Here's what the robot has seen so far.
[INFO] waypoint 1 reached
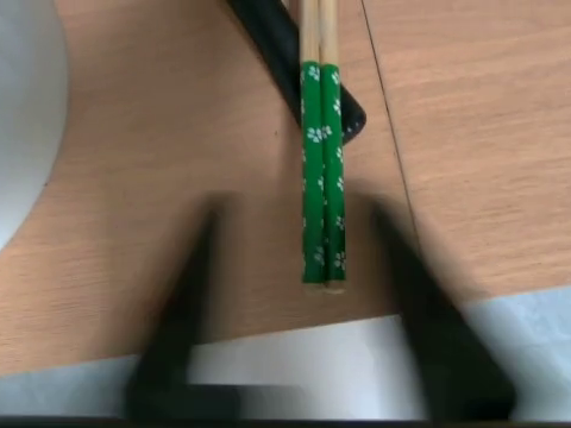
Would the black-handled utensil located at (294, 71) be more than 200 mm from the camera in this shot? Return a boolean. false
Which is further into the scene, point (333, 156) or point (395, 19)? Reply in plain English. Point (395, 19) sits farther back.
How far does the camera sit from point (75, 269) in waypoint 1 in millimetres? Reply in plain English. Point (75, 269) in waypoint 1 sits about 142 mm away.
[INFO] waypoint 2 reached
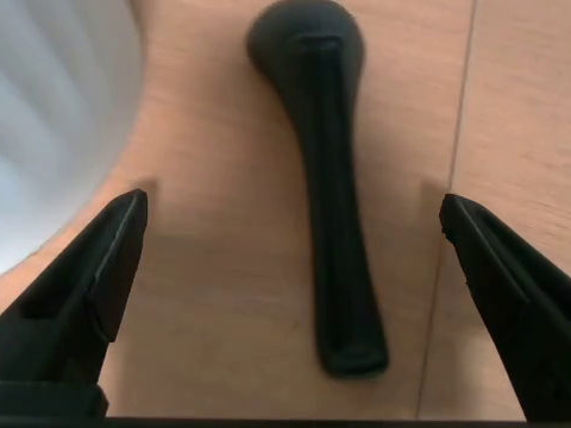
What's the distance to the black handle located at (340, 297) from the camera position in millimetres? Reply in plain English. Around 124 mm.
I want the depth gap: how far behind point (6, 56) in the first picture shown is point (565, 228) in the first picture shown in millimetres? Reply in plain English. I'd say 22 mm.
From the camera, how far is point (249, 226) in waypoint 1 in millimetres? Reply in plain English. About 144 mm from the camera.
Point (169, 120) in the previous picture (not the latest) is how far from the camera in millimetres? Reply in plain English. It's roughly 151 mm from the lens.
